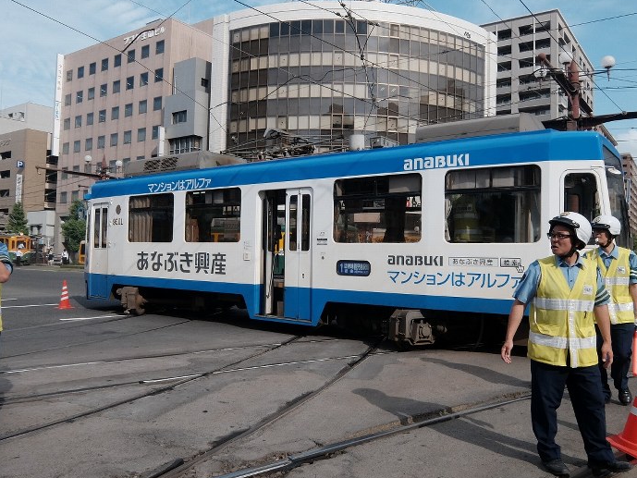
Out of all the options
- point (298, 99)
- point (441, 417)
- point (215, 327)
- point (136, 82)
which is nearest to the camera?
point (441, 417)

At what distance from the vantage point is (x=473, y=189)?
8.26 meters

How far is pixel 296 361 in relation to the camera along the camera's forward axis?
8198 millimetres

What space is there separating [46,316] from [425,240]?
31.2ft

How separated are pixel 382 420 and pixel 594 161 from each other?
15.1 feet

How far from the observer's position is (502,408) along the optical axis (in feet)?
19.1

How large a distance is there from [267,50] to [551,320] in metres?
44.7

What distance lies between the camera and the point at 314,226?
995 cm

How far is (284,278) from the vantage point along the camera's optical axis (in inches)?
409

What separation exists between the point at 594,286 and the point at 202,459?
3128 mm

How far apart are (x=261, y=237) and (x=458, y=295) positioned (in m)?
4.05

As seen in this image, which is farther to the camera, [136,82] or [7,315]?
[136,82]

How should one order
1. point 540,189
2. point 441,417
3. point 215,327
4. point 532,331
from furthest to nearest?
point 215,327
point 540,189
point 441,417
point 532,331

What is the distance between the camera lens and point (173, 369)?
762 cm

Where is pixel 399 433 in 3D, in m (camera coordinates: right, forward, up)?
(0.70, 5.02, -1.68)

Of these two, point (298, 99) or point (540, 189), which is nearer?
point (540, 189)

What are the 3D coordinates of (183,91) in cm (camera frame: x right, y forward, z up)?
(-1322, 5701, 1450)

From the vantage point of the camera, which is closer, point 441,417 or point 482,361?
point 441,417

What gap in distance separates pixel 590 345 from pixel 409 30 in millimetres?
43685

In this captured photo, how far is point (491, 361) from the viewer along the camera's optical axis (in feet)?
26.4

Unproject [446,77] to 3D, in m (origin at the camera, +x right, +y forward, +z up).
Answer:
(9.86, 44.77, 12.49)

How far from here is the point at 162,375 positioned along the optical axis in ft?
23.6

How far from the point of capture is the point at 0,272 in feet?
15.0
